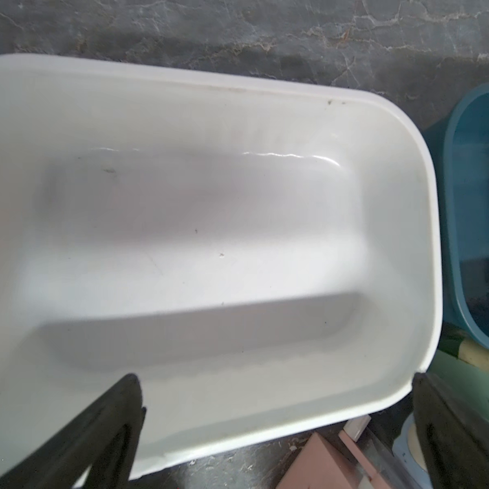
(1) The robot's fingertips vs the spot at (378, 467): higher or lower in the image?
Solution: Higher.
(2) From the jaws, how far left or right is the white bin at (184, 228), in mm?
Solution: 59 mm left.
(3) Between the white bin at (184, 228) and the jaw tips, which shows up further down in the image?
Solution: The jaw tips.
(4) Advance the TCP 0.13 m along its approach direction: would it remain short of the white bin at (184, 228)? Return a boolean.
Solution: False
